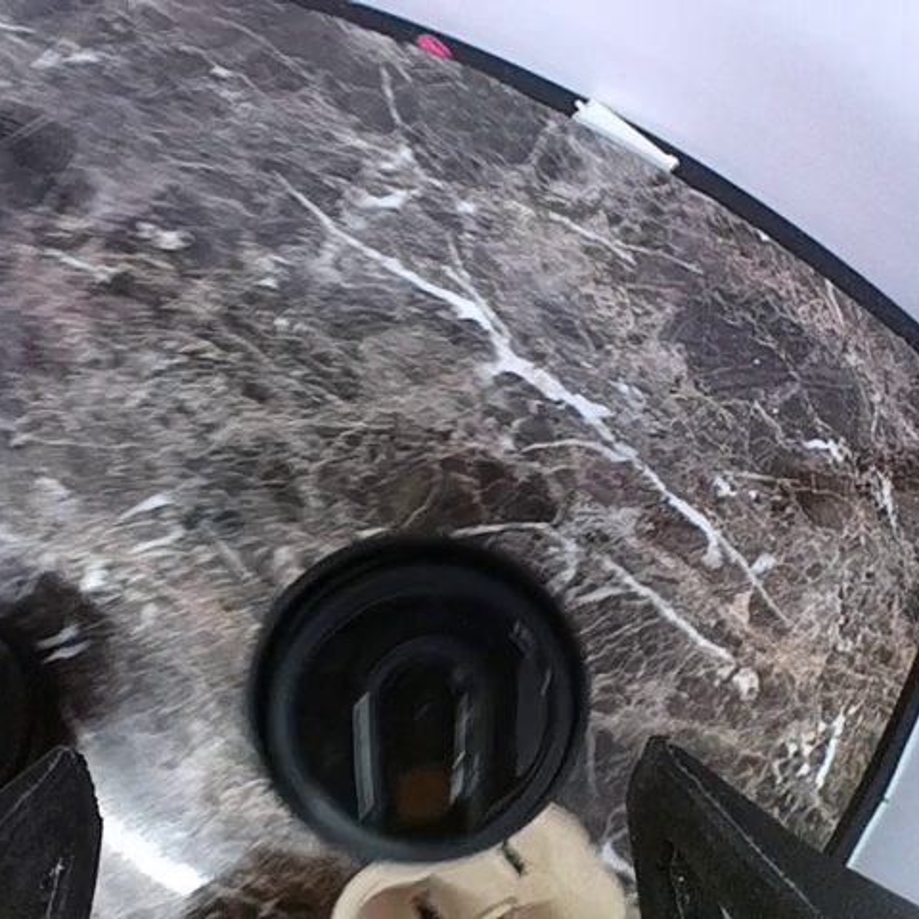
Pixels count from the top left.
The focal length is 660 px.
Left/right offset of the black lid near 416,690 with respect to the end effector? A rough figure will do. Use a full sentence.
The lateral shift required before the jaws line up with the black lid near 416,690 is 1 cm right.
Approach-axis distance from fingertips to the black lid near 416,690, please. A rough figure will do. Use a full sentence.
Along the tool axis, the black lid near 416,690 sits beyond the tool tip by 5 cm.
